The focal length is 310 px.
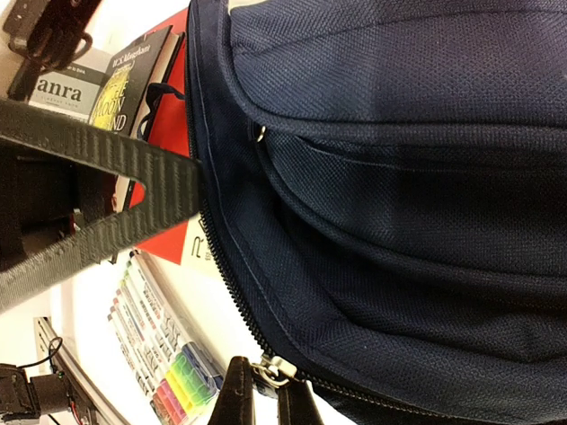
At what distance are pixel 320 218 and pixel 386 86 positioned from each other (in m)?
0.04

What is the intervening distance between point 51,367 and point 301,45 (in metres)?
0.59

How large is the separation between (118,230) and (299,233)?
0.06 meters

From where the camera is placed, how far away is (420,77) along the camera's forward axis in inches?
2.48

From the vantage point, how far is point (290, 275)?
9.1cm

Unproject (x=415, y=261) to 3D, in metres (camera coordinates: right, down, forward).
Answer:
(0.036, 0.013, 0.079)

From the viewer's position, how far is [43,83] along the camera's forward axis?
0.838ft

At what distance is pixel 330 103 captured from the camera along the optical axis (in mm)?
79

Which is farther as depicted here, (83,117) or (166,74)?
(83,117)

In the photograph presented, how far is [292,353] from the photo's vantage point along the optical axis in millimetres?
80

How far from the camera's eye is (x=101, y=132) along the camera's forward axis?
0.07m

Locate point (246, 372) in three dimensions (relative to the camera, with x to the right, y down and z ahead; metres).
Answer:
(-0.011, 0.047, 0.083)

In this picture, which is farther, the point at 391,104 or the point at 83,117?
the point at 83,117

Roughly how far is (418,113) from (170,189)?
64 mm

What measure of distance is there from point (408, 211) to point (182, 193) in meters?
0.06

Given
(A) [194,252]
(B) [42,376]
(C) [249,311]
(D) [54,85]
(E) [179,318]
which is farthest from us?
(B) [42,376]

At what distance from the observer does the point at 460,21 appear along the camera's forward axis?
0.184 ft

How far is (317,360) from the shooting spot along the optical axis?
3.04 inches

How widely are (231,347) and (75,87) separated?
0.33 meters

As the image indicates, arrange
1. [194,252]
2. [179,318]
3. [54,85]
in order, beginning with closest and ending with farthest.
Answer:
1. [194,252]
2. [179,318]
3. [54,85]

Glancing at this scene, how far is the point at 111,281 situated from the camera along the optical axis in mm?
285

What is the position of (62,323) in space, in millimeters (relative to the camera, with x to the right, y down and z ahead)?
(-373, 188, 409)

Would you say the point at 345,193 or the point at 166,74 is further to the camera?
the point at 166,74
